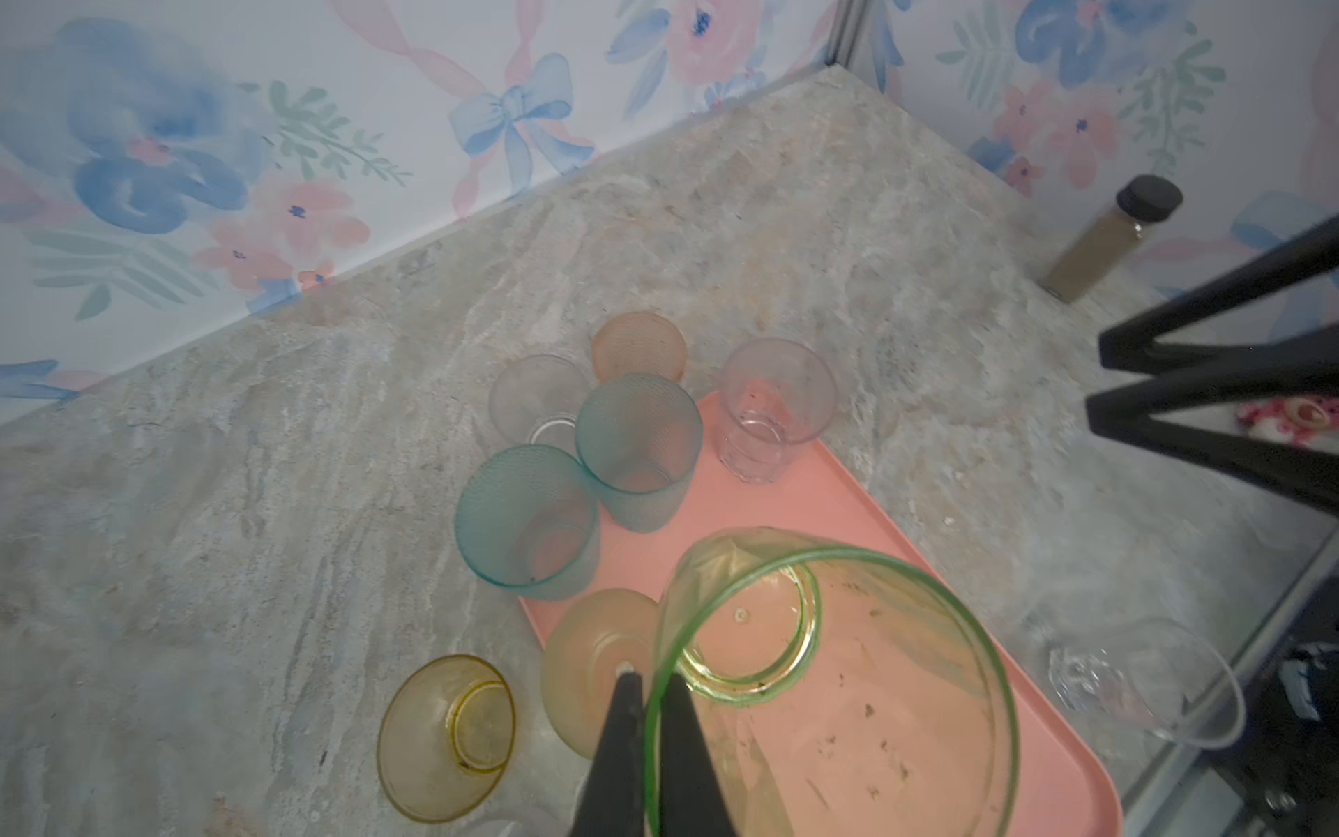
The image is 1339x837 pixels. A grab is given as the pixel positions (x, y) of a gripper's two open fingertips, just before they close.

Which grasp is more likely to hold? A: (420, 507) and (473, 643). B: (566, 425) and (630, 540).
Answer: B

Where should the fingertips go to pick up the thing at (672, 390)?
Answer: [[561, 444], [627, 542]]

